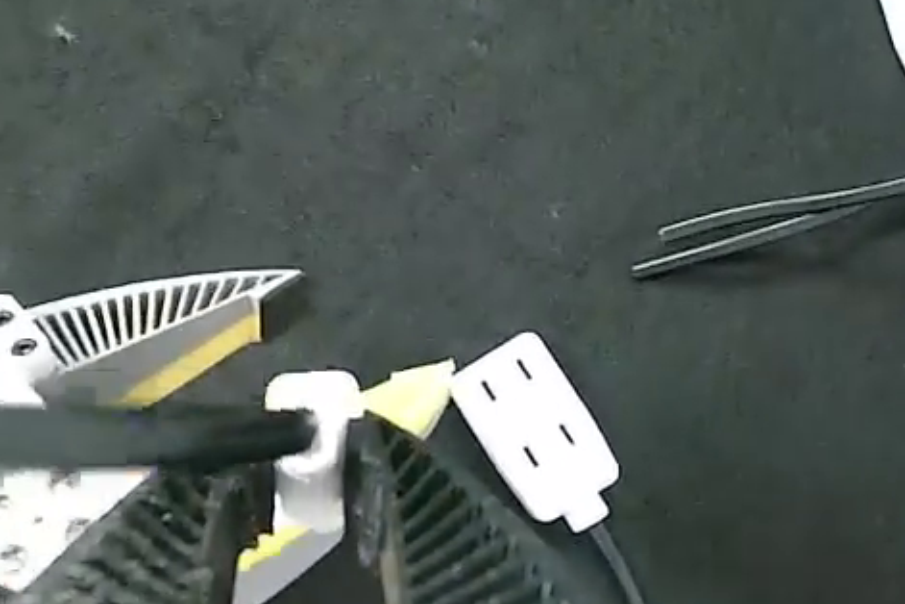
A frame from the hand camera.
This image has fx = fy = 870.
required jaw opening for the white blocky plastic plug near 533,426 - 29 millimetres
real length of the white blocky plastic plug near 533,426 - 55 millimetres
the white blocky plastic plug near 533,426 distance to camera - 243 millimetres
